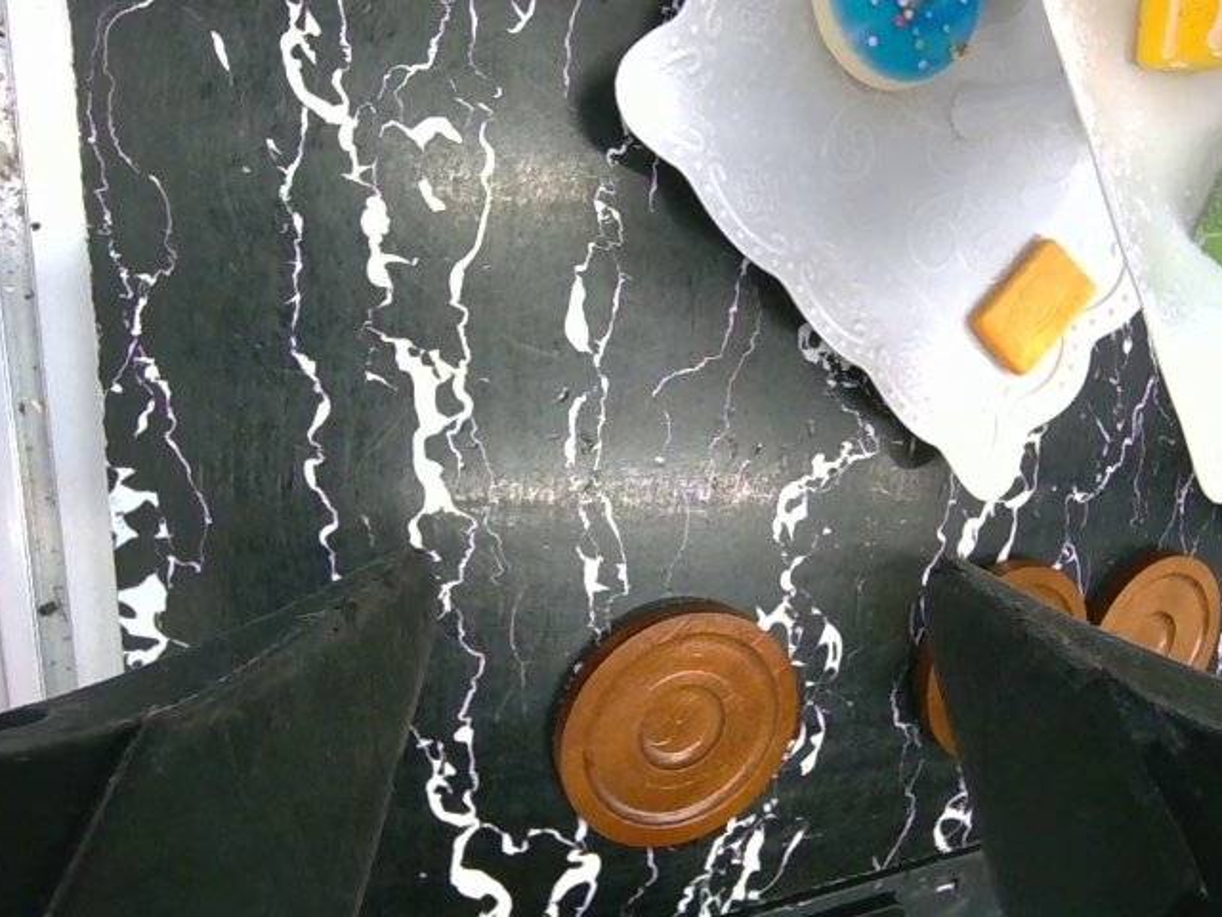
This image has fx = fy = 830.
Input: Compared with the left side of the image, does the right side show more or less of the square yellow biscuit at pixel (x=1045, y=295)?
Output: More
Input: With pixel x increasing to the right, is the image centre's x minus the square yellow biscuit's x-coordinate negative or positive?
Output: Negative
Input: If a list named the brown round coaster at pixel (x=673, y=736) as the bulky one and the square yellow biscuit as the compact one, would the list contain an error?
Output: No
